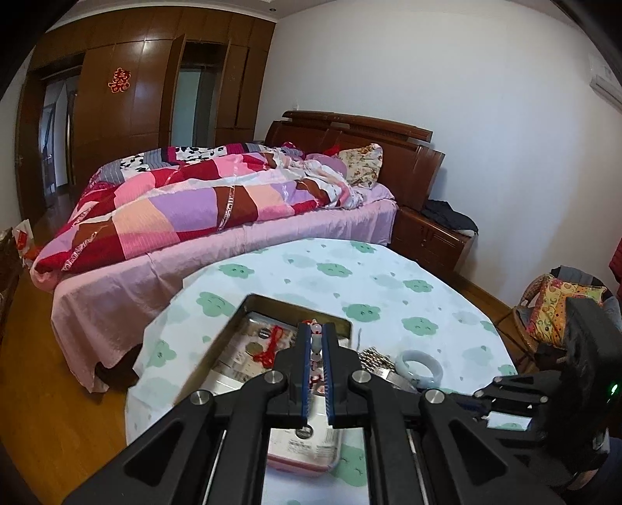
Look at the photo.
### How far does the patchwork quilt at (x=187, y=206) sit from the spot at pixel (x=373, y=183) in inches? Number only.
49.5

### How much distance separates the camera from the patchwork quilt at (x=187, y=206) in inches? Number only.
29.7

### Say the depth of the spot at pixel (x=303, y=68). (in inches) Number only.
84.1

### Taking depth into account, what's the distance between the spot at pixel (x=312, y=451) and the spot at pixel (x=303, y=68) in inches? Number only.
127.1

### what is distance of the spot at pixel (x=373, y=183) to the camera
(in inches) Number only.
62.1

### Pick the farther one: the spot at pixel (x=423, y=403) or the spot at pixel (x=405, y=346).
spot at pixel (x=405, y=346)

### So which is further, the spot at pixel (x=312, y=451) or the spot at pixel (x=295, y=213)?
spot at pixel (x=295, y=213)

